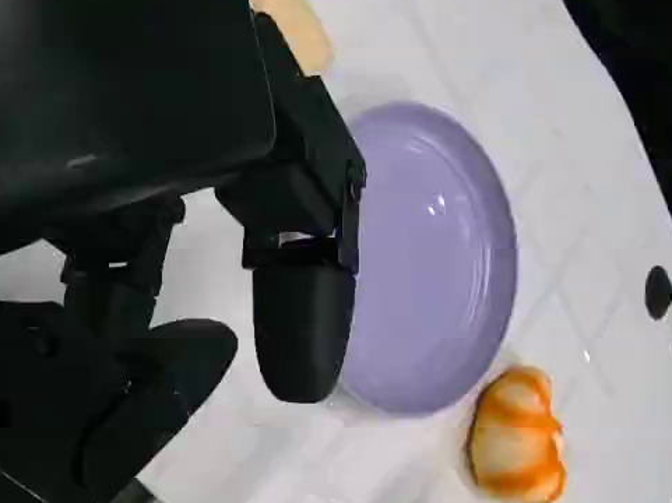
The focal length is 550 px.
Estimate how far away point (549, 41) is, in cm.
47.6
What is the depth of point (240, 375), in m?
0.310
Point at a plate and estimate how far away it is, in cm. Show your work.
Location: (436, 280)
Endpoints: (425, 412), (437, 110)
Size in pixels = sqrt((437 - 425)^2 + (412 - 110)^2) = 302 px
Real size: about 20.1 cm
Distance from the camera = focal length * real size / size in pixels = 550 * 20.1 / 302 = 36.6 cm
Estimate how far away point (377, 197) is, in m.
0.358
